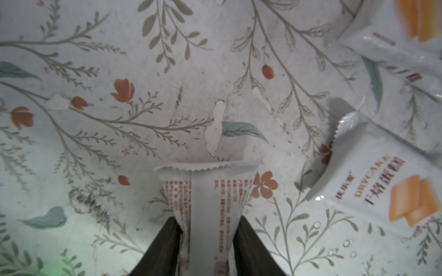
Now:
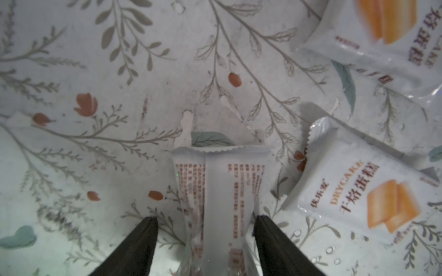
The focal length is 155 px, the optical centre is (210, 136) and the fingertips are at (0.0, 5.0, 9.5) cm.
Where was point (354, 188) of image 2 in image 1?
[379, 182]
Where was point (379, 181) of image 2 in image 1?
[403, 175]
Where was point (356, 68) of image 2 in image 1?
[387, 65]
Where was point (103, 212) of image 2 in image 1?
[132, 196]
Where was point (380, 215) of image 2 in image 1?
[402, 209]
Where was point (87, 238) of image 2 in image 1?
[115, 221]
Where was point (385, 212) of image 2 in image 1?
[407, 206]
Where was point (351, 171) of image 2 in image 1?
[377, 165]
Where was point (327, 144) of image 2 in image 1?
[355, 137]
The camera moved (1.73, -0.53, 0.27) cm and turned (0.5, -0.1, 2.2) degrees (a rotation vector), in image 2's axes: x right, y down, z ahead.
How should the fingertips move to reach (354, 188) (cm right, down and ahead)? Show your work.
Match in image 1: (379, 182)
Lens distortion: small
With the camera's turn undone = (379, 182) rotated by (-0.5, 0.1, -2.2) degrees = (382, 177)
Parallax in x = 382 − 354 = 28 px
Pixels from centre = 382 − 210 = 172 px
Depth = (focal length × move right − pixels from centre × move ahead) ÷ parallax = (155 × 1.73 − 172 × 0.27) ÷ 28 = (268.15 − 46.44) ÷ 28 = 221.71 ÷ 28 = 7.9 cm
Right of the camera ≈ 7.4 cm
Down from the camera ≈ 2.5 cm
Offset = (right, down, depth) − fingertips = (7.4, 2.5, 7.9) − (0.0, 5.0, 9.5) = (7.4, -2.5, -1.6) cm
Between the fingers? no
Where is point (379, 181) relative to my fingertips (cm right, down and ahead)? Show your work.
Match in image 1: (403, 175)
Lens distortion: small
With the camera's turn undone = (403, 175) rotated by (-0.5, 0.1, -2.2) degrees = (405, 169)
Parallax in x = 405 − 379 = 26 px
Pixels from centre = 405 − 210 = 195 px
Depth = (focal length × move right − pixels from centre × move ahead) ÷ parallax = (155 × 1.73 − 195 × 0.27) ÷ 26 = (268.15 − 52.65) ÷ 26 = 215.5 ÷ 26 = 8.3 cm
Right of the camera ≈ 9.1 cm
Down from the camera ≈ 2.2 cm
Offset = (right, down, depth) − fingertips = (9.1, 2.2, 8.3) − (0.0, 5.0, 9.5) = (9.1, -2.8, -1.2) cm
Between the fingers? no
